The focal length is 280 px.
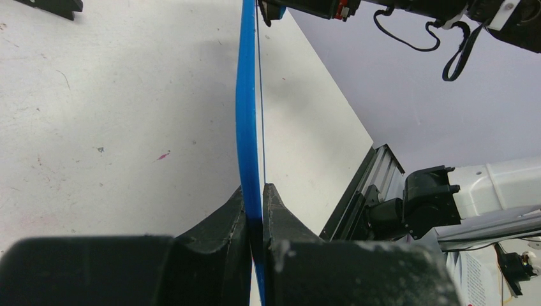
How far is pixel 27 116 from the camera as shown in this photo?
205 mm

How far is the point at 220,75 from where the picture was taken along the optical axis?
1.258 ft

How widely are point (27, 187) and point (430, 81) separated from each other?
2.324ft

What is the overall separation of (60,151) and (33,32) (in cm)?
11.3

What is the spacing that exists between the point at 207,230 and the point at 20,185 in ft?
0.601

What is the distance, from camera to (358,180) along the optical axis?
0.546m

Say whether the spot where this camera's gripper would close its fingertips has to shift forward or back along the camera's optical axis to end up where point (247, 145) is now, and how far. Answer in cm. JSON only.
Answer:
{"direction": "back", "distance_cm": 6.6}

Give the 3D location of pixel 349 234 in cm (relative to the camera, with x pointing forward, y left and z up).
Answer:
(43.6, -12.7, -12.4)

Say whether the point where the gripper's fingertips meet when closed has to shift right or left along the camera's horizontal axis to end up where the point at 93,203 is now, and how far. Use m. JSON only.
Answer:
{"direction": "left", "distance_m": 0.131}

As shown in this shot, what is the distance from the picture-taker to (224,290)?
6.1cm

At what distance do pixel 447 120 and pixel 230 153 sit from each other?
554 mm

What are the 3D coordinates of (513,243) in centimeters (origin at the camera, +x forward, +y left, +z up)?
(113.1, -101.3, -35.9)

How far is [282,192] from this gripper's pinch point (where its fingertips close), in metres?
0.226

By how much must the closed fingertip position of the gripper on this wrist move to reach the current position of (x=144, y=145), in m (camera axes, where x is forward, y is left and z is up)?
(0.112, 0.113, 0.027)

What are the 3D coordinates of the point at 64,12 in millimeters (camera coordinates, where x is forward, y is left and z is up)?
(254, 191, 134)

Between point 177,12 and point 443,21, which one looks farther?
point 177,12

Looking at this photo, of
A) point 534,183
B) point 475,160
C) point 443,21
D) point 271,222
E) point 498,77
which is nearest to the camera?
point 271,222

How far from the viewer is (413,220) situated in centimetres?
40.7

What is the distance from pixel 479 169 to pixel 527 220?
0.379 metres

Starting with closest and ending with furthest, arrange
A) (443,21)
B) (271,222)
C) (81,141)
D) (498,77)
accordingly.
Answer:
(271,222) → (81,141) → (443,21) → (498,77)

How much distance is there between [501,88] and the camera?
56.1cm

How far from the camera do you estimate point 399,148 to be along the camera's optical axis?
0.713 m

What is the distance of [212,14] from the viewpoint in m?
0.432

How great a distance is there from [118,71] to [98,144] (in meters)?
0.087

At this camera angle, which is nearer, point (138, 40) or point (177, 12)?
point (138, 40)

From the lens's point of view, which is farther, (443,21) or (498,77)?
(498,77)

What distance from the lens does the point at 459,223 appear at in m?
0.381
